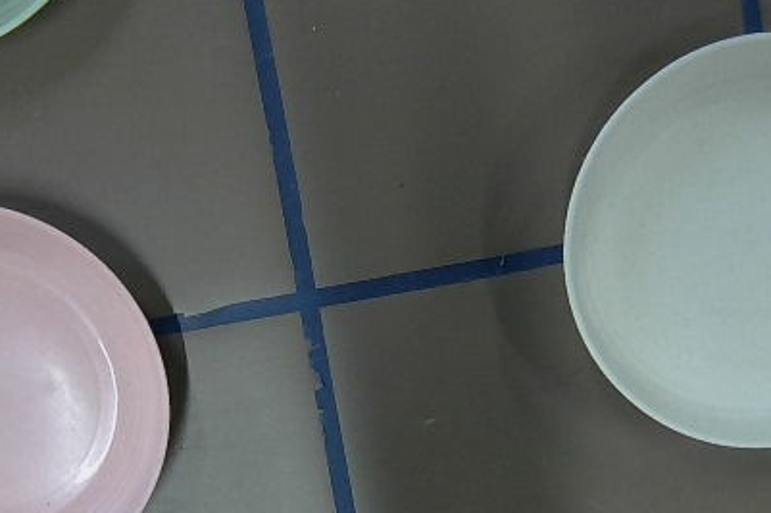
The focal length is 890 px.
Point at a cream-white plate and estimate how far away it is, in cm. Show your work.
Position in the image: (762, 223)
Endpoints: (760, 35), (760, 446)
Size in the image = 446 - 35 = 411 px
Real size ≈ 20.2 cm
Distance from the camera = focal length × real size / size in the image = 890 × 20.2 / 411 = 43.7 cm
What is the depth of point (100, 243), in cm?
45.7
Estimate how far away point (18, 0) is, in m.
0.427
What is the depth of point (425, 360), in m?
0.468
